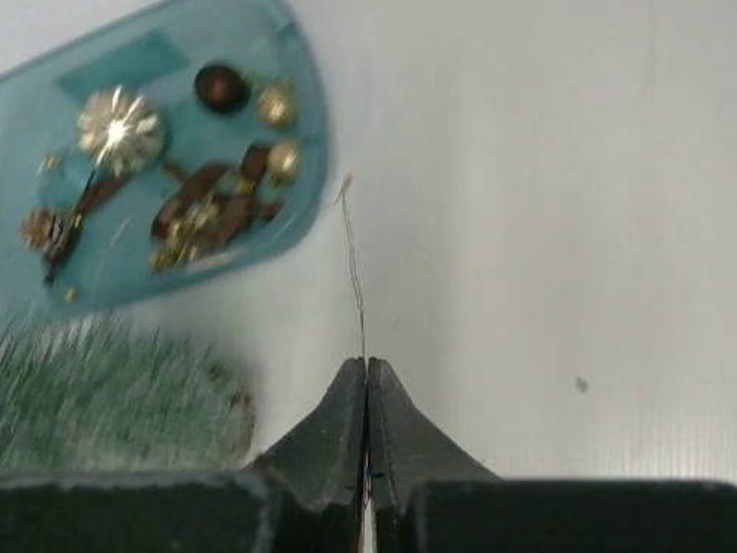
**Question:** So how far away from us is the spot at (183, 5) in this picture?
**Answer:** Roughly 20 in.

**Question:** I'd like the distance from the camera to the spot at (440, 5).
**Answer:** Roughly 21 in.

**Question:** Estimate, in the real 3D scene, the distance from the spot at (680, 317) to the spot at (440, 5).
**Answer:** Roughly 13 in.

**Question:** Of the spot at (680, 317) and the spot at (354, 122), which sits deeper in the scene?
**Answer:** The spot at (354, 122).

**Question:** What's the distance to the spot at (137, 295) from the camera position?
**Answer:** Roughly 21 in.

